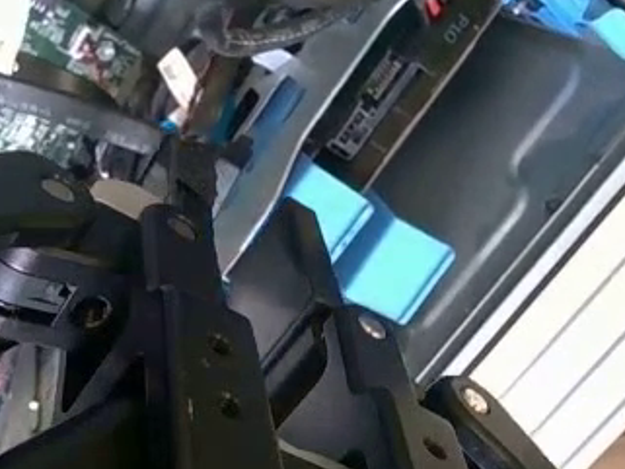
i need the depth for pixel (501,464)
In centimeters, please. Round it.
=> about 11 cm
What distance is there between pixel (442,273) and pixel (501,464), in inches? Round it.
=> about 5 in
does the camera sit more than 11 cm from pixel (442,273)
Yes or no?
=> yes
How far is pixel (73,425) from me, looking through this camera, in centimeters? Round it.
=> about 8 cm
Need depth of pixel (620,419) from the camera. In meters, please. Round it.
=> about 0.51 m
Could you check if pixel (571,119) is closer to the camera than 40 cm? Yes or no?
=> yes
